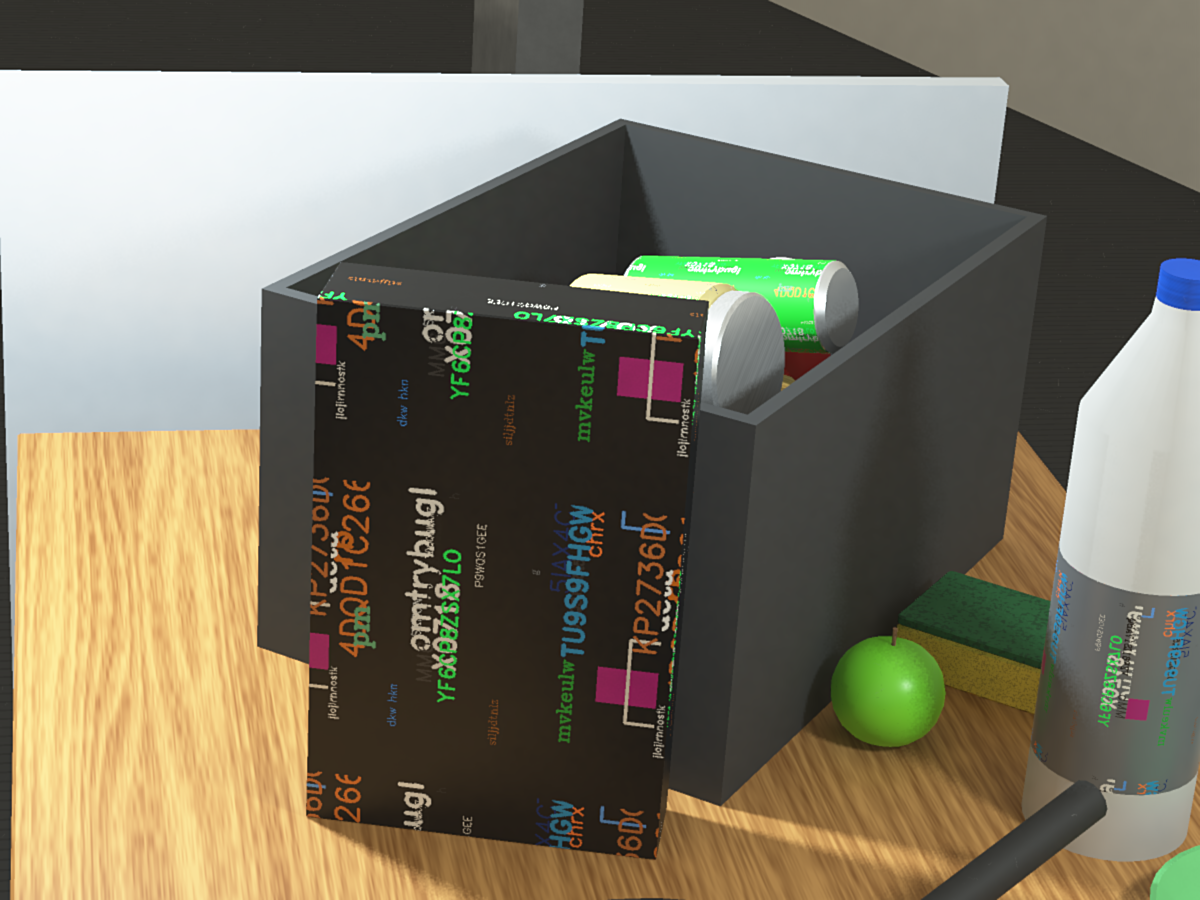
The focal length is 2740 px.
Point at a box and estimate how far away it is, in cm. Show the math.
Location: (499, 555)
Endpoints: (468, 836), (515, 280)
Apparent span = √((515 - 468)² + (836 - 280)²) = 558 px
True span ≈ 29.1 cm
Distance from the camera = focal length × true span / apparent span = 2740 × 29.1 / 558 = 142.9 cm
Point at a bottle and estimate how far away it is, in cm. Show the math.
Location: (1130, 594)
Endpoints: (1099, 858), (1185, 259)
Apparent span = √((1185 - 1099)² + (858 - 259)²) = 605 px
True span ≈ 31.7 cm
Distance from the camera = focal length × true span / apparent span = 2740 × 31.7 / 605 = 143.6 cm
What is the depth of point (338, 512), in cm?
133.8
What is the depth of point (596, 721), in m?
1.37
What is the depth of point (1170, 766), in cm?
140.4
